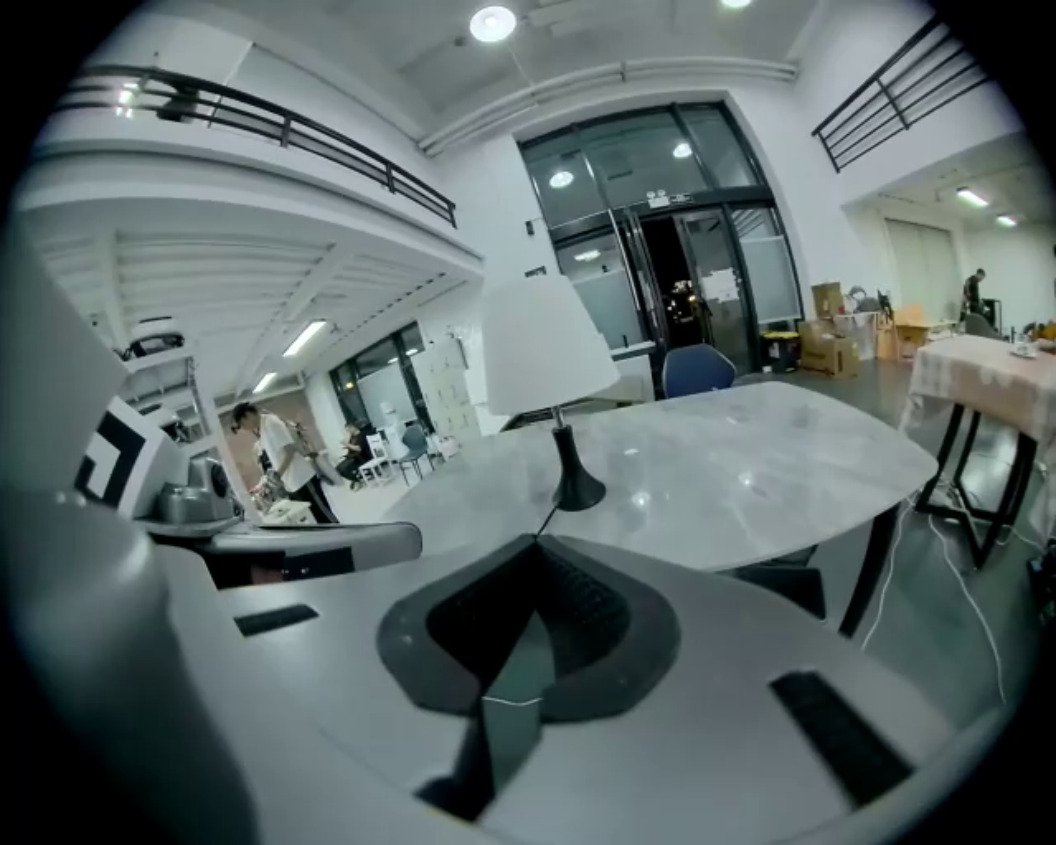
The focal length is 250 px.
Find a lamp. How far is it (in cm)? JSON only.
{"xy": [551, 347], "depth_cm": 31.3}
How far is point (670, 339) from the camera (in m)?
3.033
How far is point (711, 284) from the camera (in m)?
2.773
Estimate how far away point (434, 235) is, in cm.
233.7
